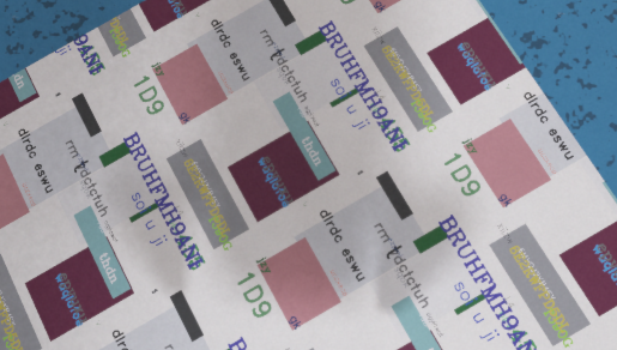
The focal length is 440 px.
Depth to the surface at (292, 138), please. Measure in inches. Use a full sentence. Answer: The camera is separated from the surface at (292, 138) by 6.1 inches.
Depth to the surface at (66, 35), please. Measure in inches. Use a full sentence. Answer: The camera is separated from the surface at (66, 35) by 6.6 inches.
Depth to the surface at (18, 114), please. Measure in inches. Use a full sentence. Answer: The camera is separated from the surface at (18, 114) by 6.5 inches.
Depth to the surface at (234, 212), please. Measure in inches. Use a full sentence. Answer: The camera is separated from the surface at (234, 212) by 6.0 inches.
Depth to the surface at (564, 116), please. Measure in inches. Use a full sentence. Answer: The camera is separated from the surface at (564, 116) by 5.8 inches.
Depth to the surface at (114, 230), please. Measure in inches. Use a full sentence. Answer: The camera is separated from the surface at (114, 230) by 6.1 inches.
